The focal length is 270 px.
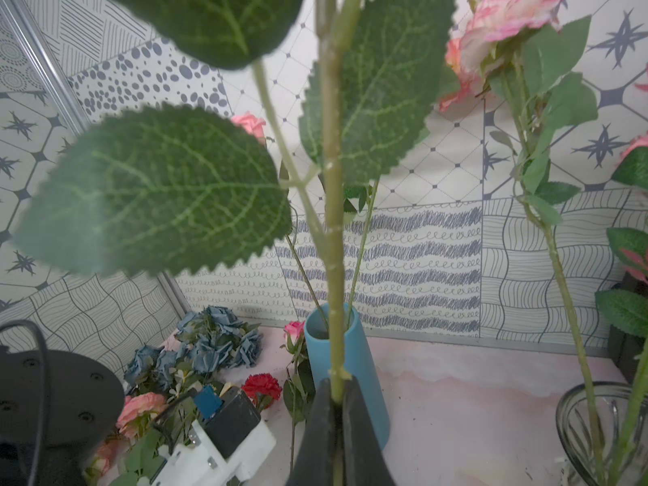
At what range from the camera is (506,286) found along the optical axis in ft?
1.551

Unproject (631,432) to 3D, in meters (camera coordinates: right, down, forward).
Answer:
(0.232, 0.133, 0.199)

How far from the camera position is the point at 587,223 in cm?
38.7

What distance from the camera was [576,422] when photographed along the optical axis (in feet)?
0.669

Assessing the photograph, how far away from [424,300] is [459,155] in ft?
0.891

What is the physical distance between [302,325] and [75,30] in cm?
69.0

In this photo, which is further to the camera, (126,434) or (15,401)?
(126,434)

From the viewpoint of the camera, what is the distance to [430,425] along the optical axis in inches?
16.41

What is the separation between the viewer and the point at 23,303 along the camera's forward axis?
0.549 meters

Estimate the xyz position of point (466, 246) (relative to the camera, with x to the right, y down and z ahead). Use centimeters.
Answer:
(24.9, 0.5, 46.3)

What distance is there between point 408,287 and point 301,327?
0.732 ft

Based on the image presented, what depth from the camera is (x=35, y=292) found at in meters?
0.565

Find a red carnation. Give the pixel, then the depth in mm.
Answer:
(261, 384), 493 mm

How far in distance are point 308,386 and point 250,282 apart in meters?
0.308

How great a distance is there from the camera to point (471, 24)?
0.705 feet

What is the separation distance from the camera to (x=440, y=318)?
0.552 meters

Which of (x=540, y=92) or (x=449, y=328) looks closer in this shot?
(x=540, y=92)

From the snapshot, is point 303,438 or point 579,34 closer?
point 303,438
